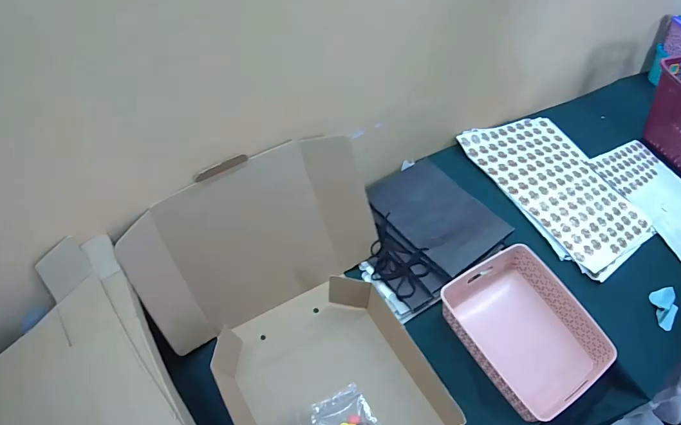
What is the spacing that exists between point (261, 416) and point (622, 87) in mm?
1814

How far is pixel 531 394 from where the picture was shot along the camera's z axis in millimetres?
623

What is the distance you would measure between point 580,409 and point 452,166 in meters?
0.660

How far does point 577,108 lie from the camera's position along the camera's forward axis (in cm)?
123.0

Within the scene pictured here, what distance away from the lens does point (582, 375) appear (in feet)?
2.067

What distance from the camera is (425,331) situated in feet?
2.425

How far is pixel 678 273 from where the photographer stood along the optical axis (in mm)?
729

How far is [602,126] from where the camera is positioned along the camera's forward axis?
116.0 centimetres

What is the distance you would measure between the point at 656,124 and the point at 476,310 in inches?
39.34

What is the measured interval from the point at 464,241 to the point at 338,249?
266 millimetres

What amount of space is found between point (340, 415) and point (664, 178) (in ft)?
4.050

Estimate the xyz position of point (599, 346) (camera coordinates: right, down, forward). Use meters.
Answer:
(0.503, 0.256, 0.620)

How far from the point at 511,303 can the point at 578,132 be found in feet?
2.377

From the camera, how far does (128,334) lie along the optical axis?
515mm

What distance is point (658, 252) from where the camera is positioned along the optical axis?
78.4 centimetres

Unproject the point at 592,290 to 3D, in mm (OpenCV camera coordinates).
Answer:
(545, 161, 722)

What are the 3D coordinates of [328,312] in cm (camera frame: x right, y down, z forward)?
(-2.6, 19.8, 77.1)

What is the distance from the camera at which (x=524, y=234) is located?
0.825 meters
